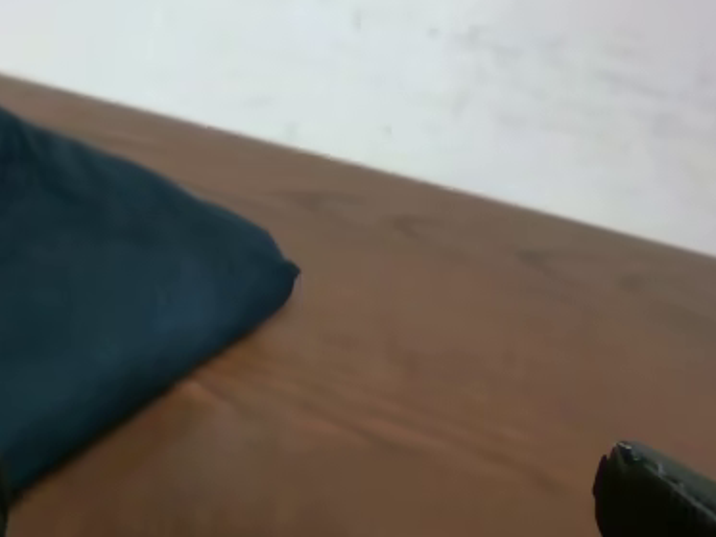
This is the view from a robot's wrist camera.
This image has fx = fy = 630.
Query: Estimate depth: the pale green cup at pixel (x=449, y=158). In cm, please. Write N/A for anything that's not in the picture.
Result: N/A
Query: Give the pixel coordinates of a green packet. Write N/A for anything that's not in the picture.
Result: N/A
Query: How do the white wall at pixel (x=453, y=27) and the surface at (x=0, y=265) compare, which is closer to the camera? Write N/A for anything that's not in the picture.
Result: The surface at (x=0, y=265).
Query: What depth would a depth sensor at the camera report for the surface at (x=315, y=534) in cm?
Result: Roughly 27.8 cm.
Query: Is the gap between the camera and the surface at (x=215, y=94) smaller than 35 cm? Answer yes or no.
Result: No.
